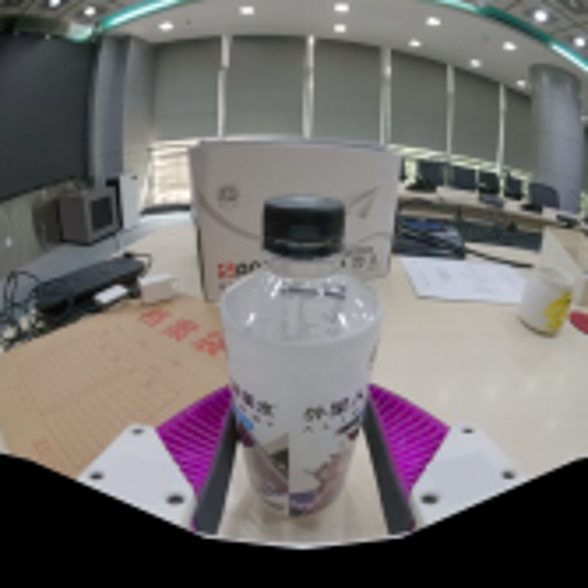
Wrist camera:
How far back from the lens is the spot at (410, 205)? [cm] 171 centimetres
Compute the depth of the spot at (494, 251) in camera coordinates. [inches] 28 inches
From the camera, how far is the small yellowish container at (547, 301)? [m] 0.33 metres
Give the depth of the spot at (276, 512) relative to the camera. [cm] 16 centimetres
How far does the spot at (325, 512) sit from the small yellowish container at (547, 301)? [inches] 16 inches
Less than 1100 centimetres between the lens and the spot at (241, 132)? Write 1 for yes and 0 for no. 1
